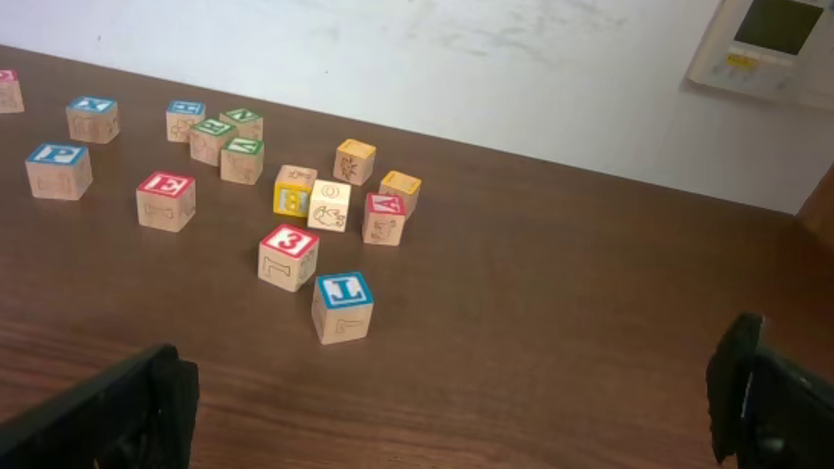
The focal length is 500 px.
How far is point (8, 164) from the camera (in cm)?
38.9
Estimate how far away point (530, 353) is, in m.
0.34
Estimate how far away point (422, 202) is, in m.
0.48
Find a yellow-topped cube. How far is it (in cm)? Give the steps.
Pixel: (399, 187)
Edges: (387, 175), (415, 200)
Size in pixels = sqrt((415 - 387)^2 + (200 - 175)^2) = 38 px
Physical size: about 3.5 cm
Distance = focal length * physical size / size in pixels = 500 * 3.5 / 38 = 46.1 cm
